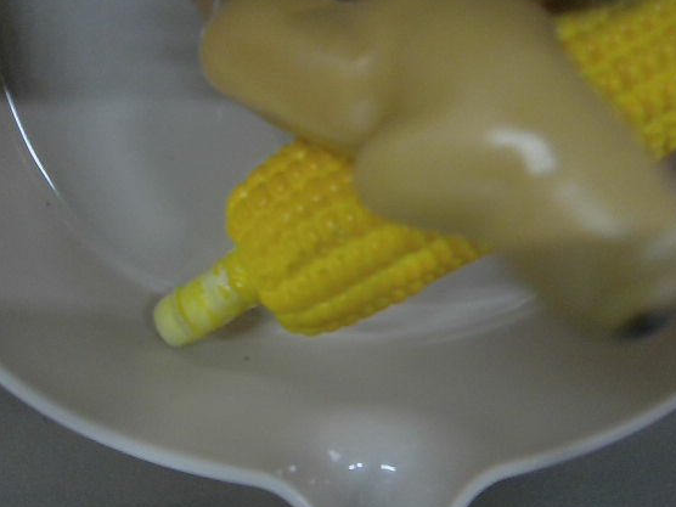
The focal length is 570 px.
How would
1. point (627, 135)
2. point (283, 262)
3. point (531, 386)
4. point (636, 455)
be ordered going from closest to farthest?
point (627, 135) < point (283, 262) < point (531, 386) < point (636, 455)

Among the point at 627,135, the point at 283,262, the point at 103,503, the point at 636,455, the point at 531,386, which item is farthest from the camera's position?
the point at 636,455

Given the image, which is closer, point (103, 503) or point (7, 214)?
point (7, 214)

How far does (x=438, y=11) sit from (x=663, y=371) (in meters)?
0.102

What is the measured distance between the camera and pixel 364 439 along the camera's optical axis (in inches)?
5.94

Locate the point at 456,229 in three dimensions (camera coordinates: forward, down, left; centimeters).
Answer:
(10.3, -0.4, -2.1)

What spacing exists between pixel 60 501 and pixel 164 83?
149mm

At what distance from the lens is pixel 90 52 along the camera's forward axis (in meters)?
0.159

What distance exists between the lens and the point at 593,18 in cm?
12.0

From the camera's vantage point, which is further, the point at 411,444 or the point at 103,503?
the point at 103,503

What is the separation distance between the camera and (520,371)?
0.161 metres

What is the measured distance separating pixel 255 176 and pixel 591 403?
0.327ft

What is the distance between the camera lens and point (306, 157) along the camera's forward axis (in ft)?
0.428

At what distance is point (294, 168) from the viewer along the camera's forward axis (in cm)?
13.2

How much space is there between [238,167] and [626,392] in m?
0.123

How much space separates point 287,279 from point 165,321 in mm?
44

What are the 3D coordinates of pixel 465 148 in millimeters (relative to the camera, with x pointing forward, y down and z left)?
(93, -17, -21)

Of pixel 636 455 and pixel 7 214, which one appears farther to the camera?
pixel 636 455

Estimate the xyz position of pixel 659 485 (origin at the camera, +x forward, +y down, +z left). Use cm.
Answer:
(24.7, 10.2, -14.1)

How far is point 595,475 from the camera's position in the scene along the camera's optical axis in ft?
0.782

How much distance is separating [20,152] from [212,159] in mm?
54

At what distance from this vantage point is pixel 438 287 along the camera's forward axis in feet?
0.614

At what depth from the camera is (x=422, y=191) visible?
98 millimetres
